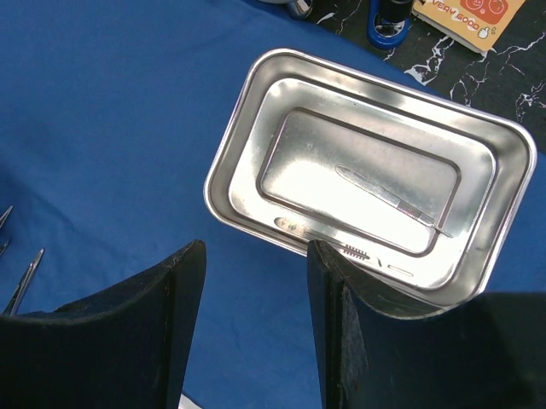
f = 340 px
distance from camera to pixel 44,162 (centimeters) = 35.8
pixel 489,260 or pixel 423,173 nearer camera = pixel 489,260
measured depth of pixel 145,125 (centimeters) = 34.5
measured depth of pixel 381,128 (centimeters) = 31.3
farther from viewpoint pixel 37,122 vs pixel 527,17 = pixel 37,122
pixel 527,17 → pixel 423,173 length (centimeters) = 16.9
